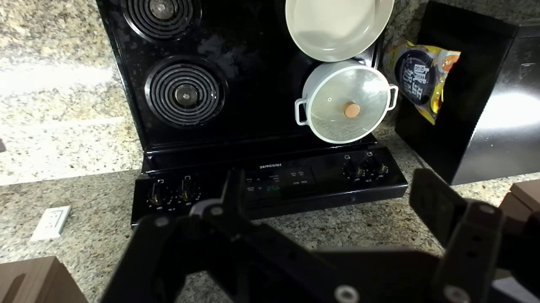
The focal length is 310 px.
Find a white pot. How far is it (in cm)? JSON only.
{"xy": [344, 82], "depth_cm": 84.2}
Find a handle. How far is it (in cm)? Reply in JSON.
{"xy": [394, 87], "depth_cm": 88.0}
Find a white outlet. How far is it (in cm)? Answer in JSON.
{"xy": [53, 219], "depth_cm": 85.5}
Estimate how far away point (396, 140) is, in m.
1.153
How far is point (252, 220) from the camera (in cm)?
87.3
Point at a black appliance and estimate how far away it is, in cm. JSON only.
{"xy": [479, 146], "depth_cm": 84.7}
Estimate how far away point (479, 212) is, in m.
0.115
